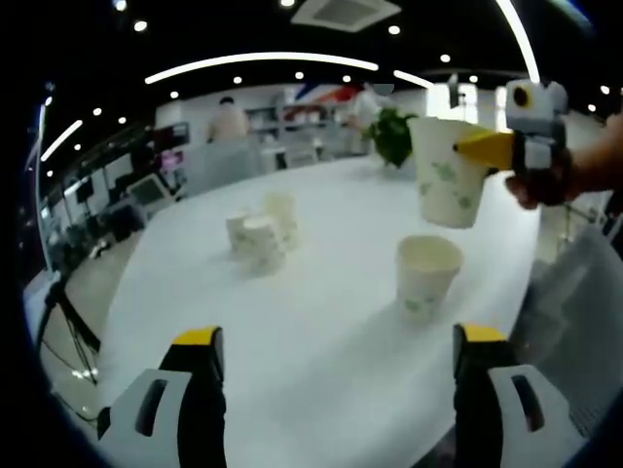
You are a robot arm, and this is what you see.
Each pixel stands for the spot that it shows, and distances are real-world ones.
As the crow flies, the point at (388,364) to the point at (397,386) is 2.8 cm.
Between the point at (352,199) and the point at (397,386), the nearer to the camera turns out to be the point at (397,386).
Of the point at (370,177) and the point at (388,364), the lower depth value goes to the point at (388,364).
